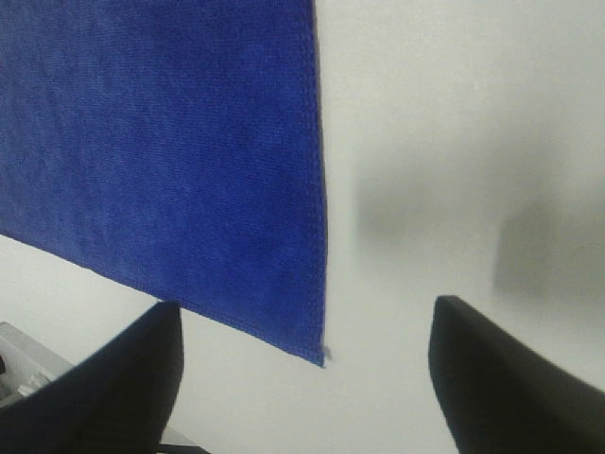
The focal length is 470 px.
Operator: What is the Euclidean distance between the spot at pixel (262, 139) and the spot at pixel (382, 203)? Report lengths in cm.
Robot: 4.9 centimeters
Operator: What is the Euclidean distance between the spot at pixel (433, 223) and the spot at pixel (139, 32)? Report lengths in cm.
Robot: 13.0 centimeters
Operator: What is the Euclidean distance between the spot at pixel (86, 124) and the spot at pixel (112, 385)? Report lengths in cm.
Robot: 17.5 centimeters
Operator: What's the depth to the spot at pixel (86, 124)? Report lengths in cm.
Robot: 22.4 centimeters
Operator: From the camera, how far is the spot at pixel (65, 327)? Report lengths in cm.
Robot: 32.8 centimeters
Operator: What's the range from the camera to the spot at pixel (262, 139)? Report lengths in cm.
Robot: 16.6 centimeters
